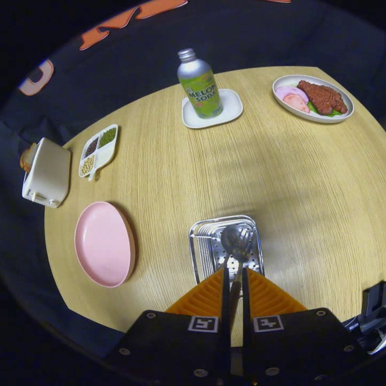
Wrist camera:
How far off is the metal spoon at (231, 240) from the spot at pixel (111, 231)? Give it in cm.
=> 25.2
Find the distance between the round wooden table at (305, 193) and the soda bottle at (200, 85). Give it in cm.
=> 28.1
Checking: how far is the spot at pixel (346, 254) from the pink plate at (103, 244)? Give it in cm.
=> 46.8
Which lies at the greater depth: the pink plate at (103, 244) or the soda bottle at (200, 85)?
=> pink plate
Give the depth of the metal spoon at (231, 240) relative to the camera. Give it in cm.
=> 24.4
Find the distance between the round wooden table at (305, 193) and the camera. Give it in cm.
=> 23.8
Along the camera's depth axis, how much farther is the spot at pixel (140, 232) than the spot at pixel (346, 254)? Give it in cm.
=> 14.4
